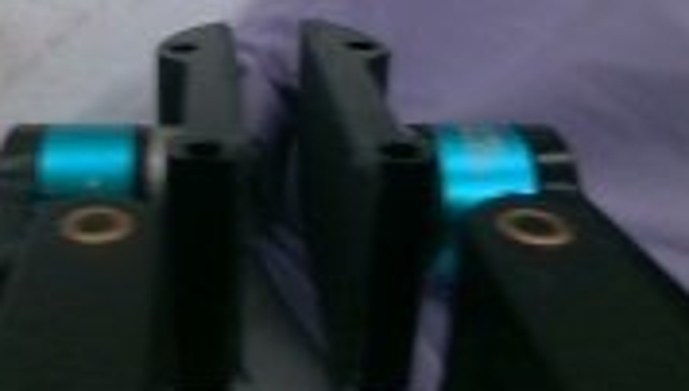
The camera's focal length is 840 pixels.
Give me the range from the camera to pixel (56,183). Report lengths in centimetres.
about 8 centimetres
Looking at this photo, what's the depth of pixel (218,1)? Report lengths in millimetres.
about 122 millimetres
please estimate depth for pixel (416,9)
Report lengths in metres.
about 0.12 metres
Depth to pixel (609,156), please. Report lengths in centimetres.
about 12 centimetres
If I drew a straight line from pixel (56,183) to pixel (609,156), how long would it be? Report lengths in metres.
about 0.08 metres
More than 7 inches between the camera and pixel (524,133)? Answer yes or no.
no
